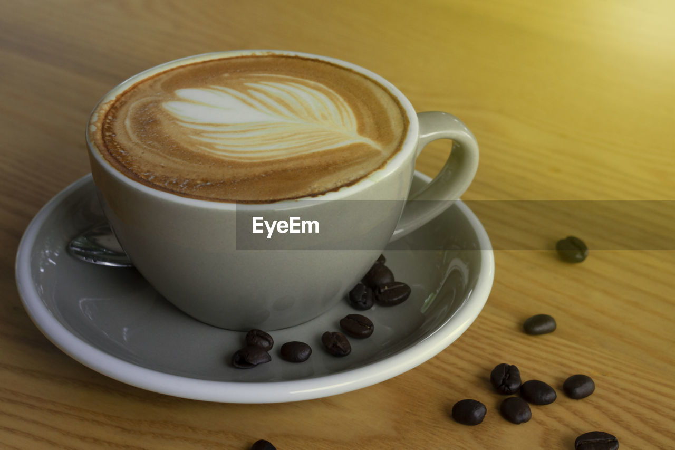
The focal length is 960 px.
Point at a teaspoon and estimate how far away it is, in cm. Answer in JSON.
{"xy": [99, 247], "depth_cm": 32.9}
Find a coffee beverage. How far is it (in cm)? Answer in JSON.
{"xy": [251, 127], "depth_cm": 29.9}
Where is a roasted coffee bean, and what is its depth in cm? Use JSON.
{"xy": [596, 441], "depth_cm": 28.3}
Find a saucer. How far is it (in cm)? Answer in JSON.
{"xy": [205, 351], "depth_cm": 29.8}
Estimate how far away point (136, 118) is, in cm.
30.0
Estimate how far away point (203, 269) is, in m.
0.28
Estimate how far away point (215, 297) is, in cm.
28.7
